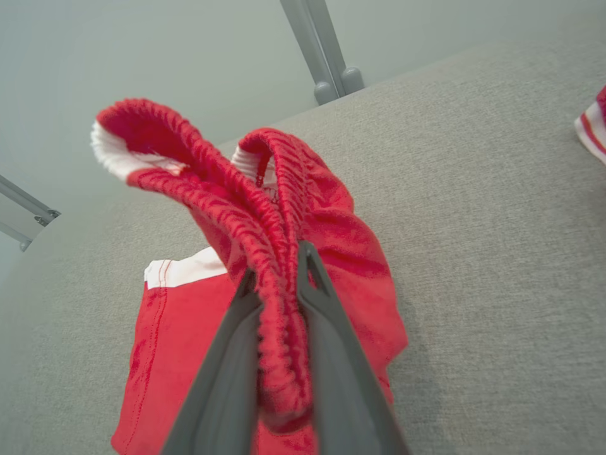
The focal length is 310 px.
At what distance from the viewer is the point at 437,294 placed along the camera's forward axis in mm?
193

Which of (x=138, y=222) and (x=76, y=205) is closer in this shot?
(x=138, y=222)

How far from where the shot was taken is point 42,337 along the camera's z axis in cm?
33.0

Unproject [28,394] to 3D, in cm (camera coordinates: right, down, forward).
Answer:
(-28.4, 17.3, 28.7)

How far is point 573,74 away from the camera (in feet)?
0.84

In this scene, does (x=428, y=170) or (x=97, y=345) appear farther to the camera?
(x=97, y=345)

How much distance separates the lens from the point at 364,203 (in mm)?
251

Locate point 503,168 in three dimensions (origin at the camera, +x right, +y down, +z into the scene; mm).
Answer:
(137, -41, 225)

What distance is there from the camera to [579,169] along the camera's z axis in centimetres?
20.6

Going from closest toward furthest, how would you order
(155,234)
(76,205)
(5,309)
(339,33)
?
(155,234) < (5,309) < (339,33) < (76,205)

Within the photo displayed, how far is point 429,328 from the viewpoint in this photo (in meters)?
0.18

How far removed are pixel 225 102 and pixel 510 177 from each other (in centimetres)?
54.7

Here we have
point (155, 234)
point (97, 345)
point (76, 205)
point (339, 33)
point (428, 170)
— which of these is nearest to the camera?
point (428, 170)

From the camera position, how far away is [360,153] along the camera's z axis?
288 millimetres

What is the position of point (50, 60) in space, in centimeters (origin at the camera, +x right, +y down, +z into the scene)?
(-49.1, -32.8, 54.7)

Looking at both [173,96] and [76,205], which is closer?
[173,96]

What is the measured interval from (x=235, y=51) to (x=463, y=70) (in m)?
0.40

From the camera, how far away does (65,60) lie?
549mm

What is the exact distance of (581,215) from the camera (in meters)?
0.19

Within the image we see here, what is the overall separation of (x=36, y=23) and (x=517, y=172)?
75.6cm

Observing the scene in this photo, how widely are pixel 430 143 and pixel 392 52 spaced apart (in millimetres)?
375

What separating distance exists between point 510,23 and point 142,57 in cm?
63.0

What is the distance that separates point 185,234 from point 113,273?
10.4 cm
